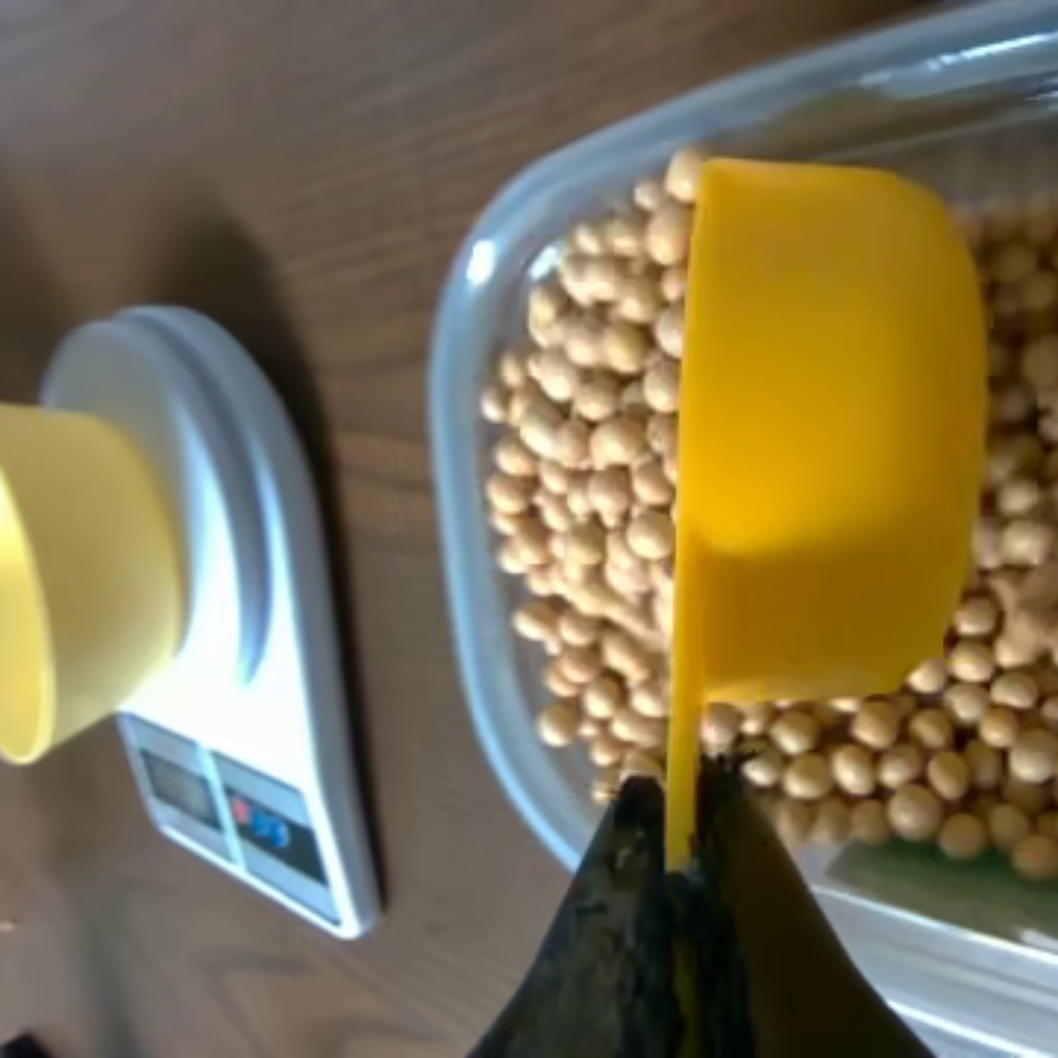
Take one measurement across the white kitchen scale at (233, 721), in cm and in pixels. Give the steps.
Actual span ≈ 22.3 cm
Opposite edges: (144, 306), (286, 906)
Span in pixels = √((286 - 144)² + (906 - 306)²) = 617 px
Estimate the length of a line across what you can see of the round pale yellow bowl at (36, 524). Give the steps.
Actual span ≈ 10.2 cm
Opposite edges: (16, 407), (76, 734)
Span in pixels = √((76 - 16)² + (734 - 407)²) = 332 px
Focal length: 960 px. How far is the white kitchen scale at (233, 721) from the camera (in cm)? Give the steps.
Distance from the camera = focal length × actual span / span in pixels = 960 × 22.3 / 617 = 34.7 cm
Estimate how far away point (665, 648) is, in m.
0.151
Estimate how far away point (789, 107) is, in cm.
11.6
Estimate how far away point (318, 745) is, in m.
0.311
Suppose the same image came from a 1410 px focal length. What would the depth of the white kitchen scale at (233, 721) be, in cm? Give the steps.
Distance from the camera = focal length × actual span / span in pixels = 1410 × 22.3 / 617 = 51.0 cm
